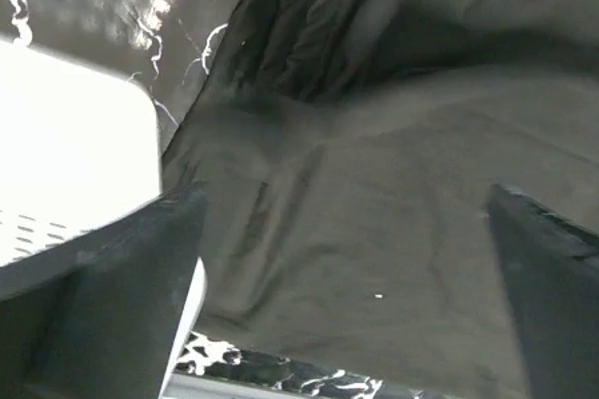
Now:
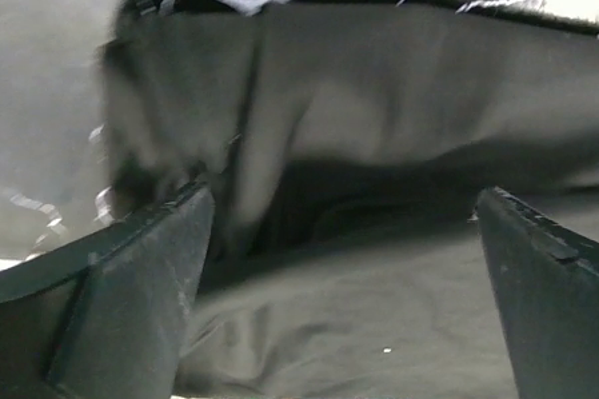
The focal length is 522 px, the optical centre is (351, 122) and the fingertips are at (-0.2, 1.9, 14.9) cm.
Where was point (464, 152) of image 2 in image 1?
[525, 32]
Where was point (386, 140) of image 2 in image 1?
[477, 1]
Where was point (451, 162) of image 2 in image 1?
[514, 38]
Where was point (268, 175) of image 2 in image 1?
[390, 6]
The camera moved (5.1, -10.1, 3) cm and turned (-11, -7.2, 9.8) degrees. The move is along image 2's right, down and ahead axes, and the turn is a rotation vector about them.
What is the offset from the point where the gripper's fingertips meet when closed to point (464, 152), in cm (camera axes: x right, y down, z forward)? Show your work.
Same point in image 1: (525, 32)
Lens distortion: small
With the camera's turn undone = (525, 32) rotated by (11, 7.2, -9.8) degrees = (585, -122)
Disparity in y = -122 - 152 = -274 px
Pixels from centre = -122 - 122 = -244 px
Depth = (focal length * move down - pixels from centre * move ahead) / disparity = (522 * (-10.1) - (-244) * 3) / (-274) = (-5272.2 - (-732)) / (-274) = -4540.2 / (-274) = 16.6 cm
Right of the camera = (x - centre x) * depth / focal length = (464 - 351) * 16.6 / 522 = 3.6 cm
Down from the camera = (y - centre y) * depth / focal length = (152 - 122) * 16.6 / 522 = 1.0 cm
From the fingertips = (right, down, depth) - fingertips = (3.6, 1.0, 16.6) - (-0.2, 1.9, 14.9) = (3.8, -0.9, 1.7) cm
Would the fingertips close on that exact spot? no
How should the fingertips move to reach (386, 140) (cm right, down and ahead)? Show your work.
Same point in image 1: (477, 1)
Lens distortion: small
With the camera's turn undone = (477, 1) rotated by (11, 7.2, -9.8) degrees = (526, -146)
Disparity in y = -146 - 140 = -286 px
Pixels from centre = -146 - 122 = -268 px
Depth = (focal length * move down - pixels from centre * move ahead) / disparity = (522 * (-10.1) - (-268) * 3) / (-286) = (-5272.2 - (-804)) / (-286) = -4468.2 / (-286) = 15.6 cm
Right of the camera = (x - centre x) * depth / focal length = (386 - 351) * 15.6 / 522 = 1.0 cm
Down from the camera = (y - centre y) * depth / focal length = (140 - 122) * 15.6 / 522 = 0.5 cm
From the fingertips = (right, down, depth) - fingertips = (1.0, 0.5, 15.6) - (-0.2, 1.9, 14.9) = (1.2, -1.4, 0.7) cm
Would the fingertips close on that exact spot? maybe
